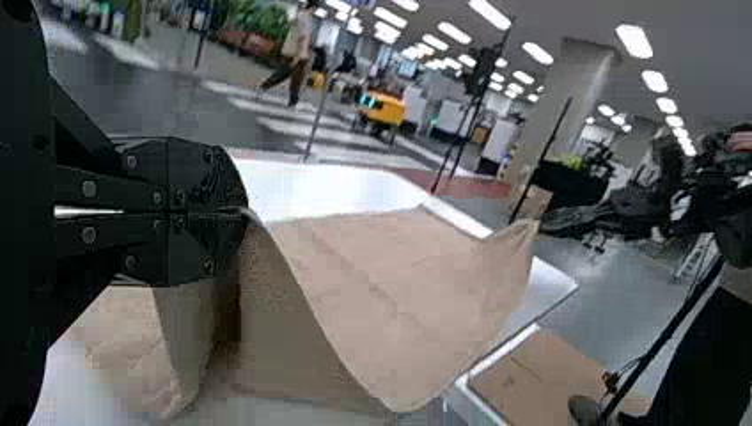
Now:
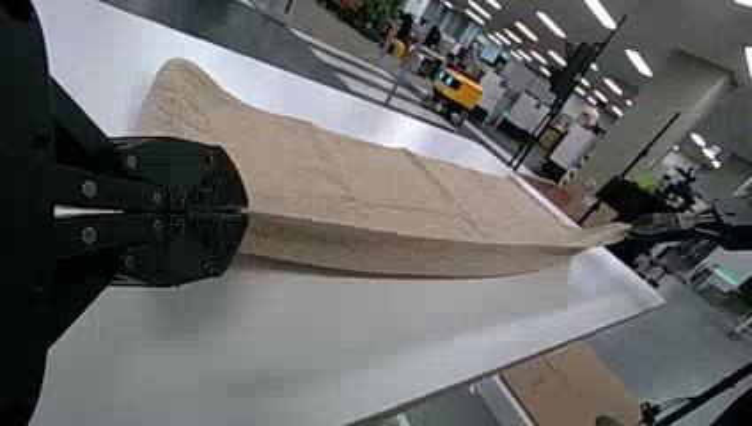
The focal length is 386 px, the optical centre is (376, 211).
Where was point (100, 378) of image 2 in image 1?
out of view
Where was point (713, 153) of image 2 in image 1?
[623, 119]
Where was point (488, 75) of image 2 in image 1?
[408, 90]
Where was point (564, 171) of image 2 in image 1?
[498, 164]
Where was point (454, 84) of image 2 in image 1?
[377, 105]
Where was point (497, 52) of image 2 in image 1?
[414, 66]
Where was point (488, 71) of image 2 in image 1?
[408, 86]
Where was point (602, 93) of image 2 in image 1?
[517, 84]
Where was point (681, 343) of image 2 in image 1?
[636, 300]
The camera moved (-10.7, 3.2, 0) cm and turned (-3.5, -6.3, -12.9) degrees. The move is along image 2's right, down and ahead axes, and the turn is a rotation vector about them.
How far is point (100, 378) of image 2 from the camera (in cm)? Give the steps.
Match in image 1: out of view, so can't triangulate
Estimated depth ≈ 18.1 cm
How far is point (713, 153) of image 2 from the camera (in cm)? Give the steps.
Match in image 1: (623, 119)
Lens distortion: small
Without the rotation = (623, 119) rotated by (3.5, 6.3, 12.9) degrees = (710, 154)
Disparity in x = 710 - 713 = -3 px, too small to triangulate
Estimated depth ≈ 664.3 cm
